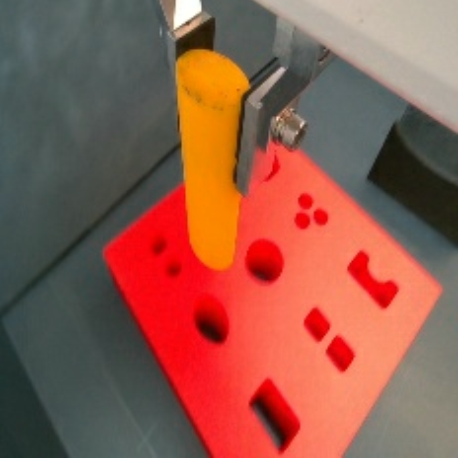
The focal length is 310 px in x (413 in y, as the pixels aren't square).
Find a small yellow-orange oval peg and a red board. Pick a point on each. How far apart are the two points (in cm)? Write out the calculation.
Small yellow-orange oval peg: at (212, 87), depth ≈ 12.2 cm
Red board: at (289, 350), depth ≈ 26.1 cm
Offset across the image ≈ 14.5 cm
Depth offset = 26.1 − 12.2 = 13.9 cm
Total distance = √(offset across the image² + depth offset²) = √(14.5² + 13.9²) = 20.1 cm
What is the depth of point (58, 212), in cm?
35.0
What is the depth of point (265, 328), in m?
0.27
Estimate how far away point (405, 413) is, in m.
0.28
